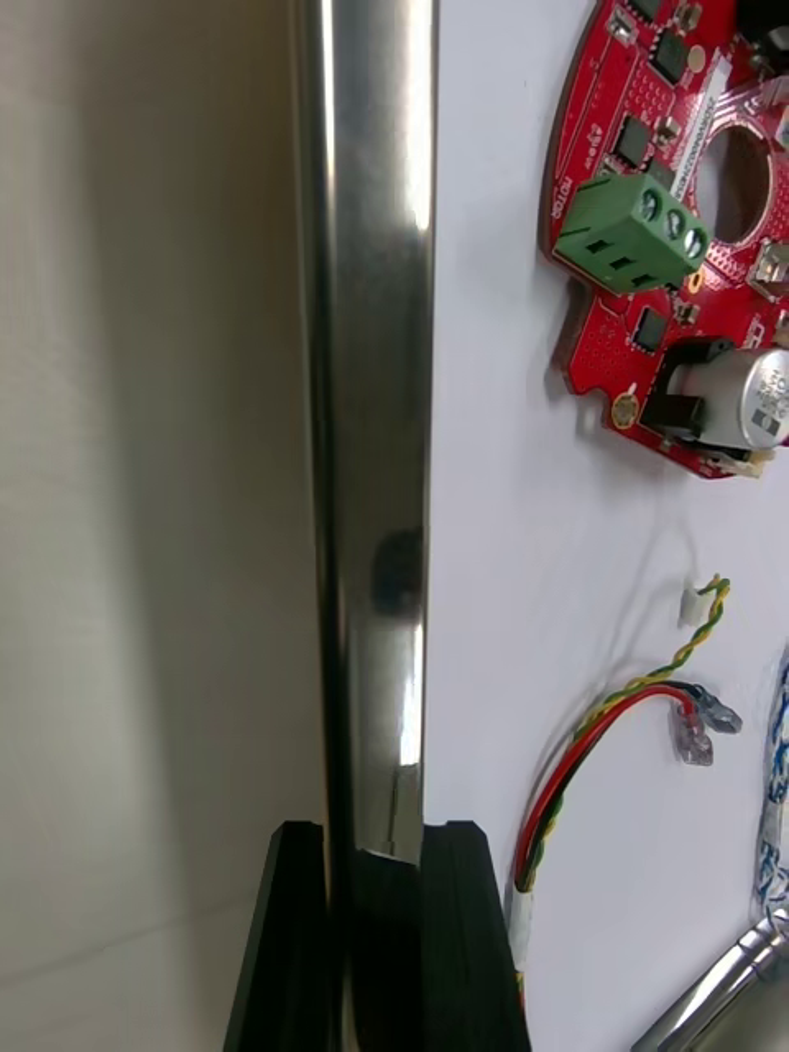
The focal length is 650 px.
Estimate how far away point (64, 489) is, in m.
0.104
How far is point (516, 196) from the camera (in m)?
0.124
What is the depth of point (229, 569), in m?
0.122
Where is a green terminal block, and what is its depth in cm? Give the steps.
Position in the image: (633, 230)
Endpoints: (598, 287), (666, 189)
Size in the image = sqrt((666 - 598)^2 + (287 - 189)^2) = 119 px
Physical size: about 2.2 cm
Distance from the camera = focal length * physical size / size in the image = 650 * 2.2 / 119 = 12.0 cm
